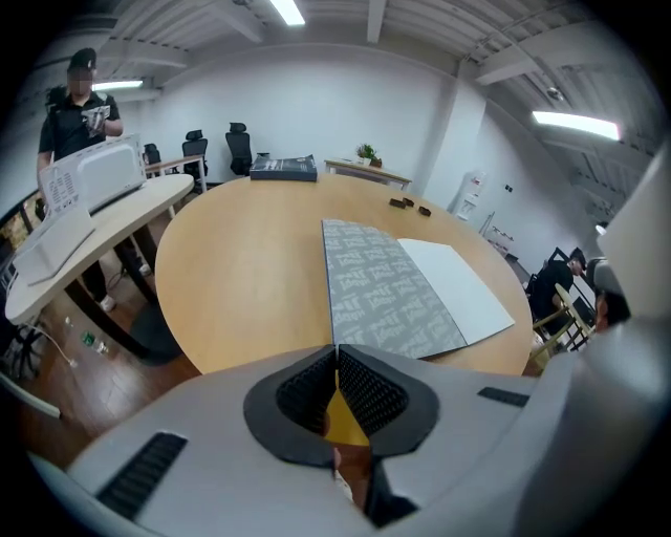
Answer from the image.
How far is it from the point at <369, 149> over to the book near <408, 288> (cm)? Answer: Approx. 240cm.
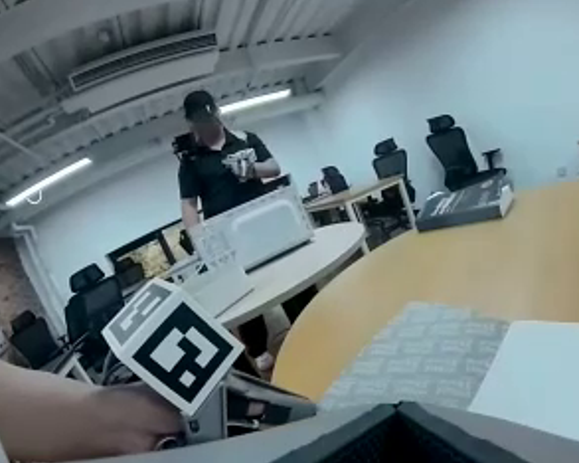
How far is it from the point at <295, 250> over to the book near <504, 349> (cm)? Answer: Approx. 110cm.
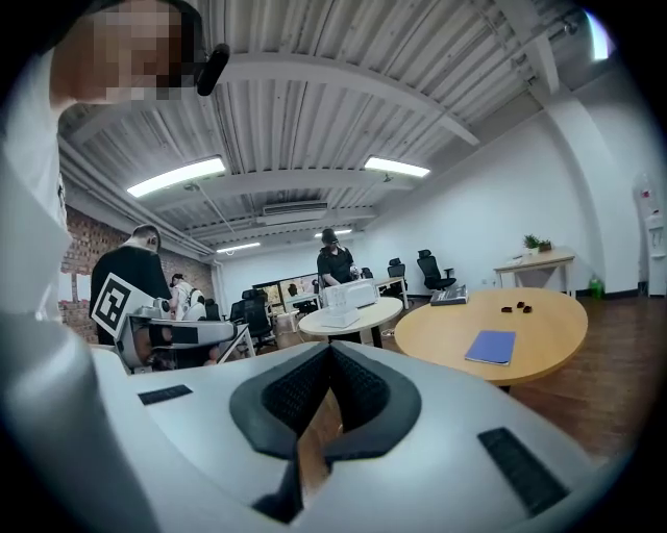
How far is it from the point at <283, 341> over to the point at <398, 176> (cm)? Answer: Approx. 443cm.
